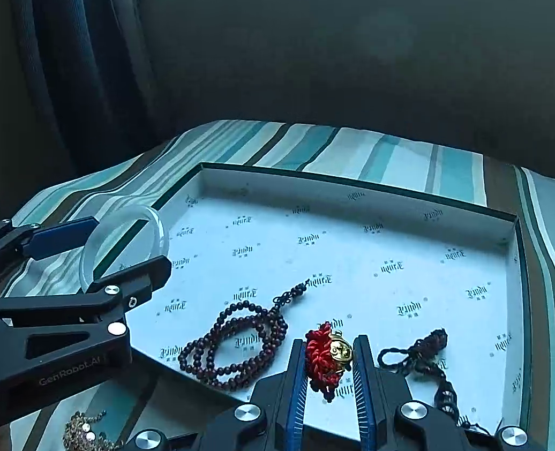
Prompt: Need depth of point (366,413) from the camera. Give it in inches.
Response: 2.9 in.

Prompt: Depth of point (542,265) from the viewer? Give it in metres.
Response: 0.227 m.

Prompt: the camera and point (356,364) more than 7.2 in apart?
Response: No.

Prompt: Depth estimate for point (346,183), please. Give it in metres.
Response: 0.296 m.

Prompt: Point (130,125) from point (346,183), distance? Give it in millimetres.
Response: 759 mm.

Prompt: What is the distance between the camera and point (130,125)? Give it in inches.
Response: 32.6 in.

